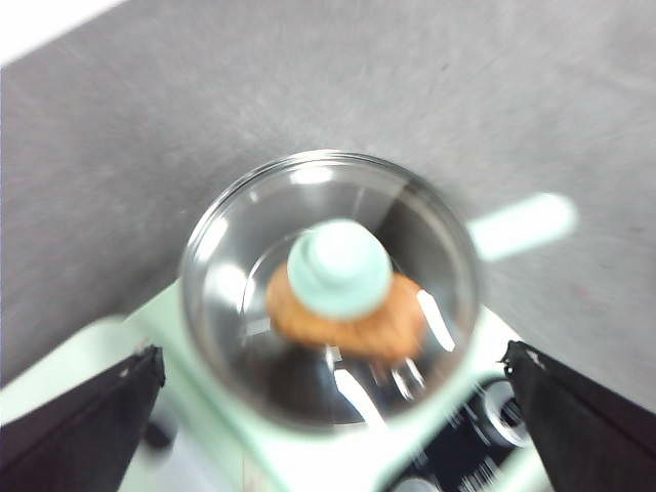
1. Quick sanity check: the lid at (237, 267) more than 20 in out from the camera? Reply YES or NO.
NO
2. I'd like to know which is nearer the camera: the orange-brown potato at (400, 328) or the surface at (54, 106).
the orange-brown potato at (400, 328)
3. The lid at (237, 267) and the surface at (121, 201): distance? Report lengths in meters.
around 0.205 m
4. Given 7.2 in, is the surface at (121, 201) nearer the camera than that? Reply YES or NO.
NO
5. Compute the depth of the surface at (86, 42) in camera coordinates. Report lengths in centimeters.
around 47.0 cm
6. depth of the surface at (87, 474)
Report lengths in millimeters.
around 92 mm
